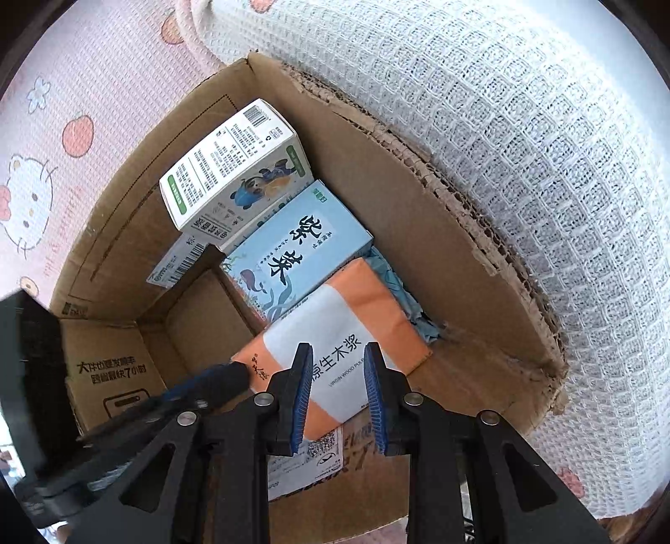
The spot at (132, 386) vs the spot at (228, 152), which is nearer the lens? spot at (228, 152)
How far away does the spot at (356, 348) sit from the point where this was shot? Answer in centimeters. 16.2
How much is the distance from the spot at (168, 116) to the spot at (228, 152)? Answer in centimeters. 5.6
